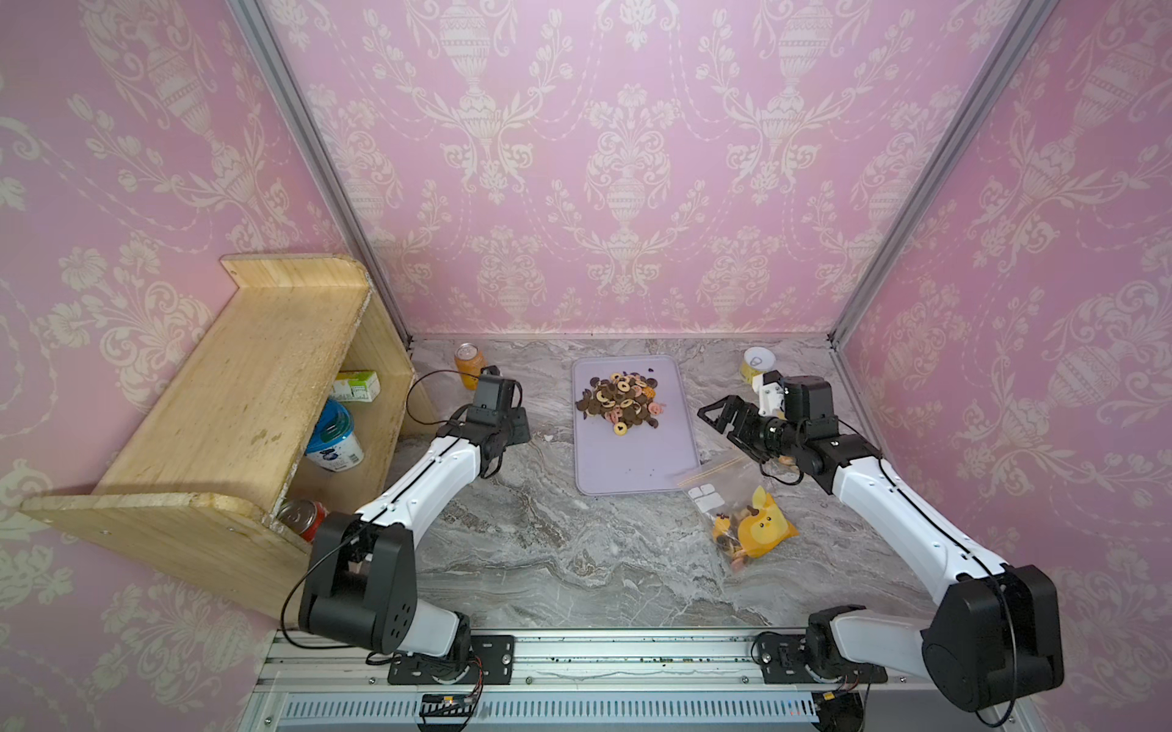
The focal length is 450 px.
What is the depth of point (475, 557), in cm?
86.6
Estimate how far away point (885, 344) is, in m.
1.076
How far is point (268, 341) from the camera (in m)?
0.635
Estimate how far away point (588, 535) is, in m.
0.891
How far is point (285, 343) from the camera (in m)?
0.634
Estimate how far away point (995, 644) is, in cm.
40.3
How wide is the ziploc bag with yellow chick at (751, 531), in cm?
9.7
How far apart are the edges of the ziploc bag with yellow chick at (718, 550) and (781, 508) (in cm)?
14.7
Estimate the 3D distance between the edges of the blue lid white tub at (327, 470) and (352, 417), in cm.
10.2
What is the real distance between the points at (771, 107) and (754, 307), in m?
0.487
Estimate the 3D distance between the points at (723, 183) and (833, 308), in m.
0.497
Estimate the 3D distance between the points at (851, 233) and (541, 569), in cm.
97.8
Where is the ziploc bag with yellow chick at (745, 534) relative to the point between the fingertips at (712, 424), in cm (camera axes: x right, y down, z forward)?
5.9, 20.3, -0.2
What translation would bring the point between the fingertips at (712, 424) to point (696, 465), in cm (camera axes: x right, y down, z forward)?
-0.1, 10.0, 13.1
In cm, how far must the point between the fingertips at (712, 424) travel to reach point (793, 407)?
19.4
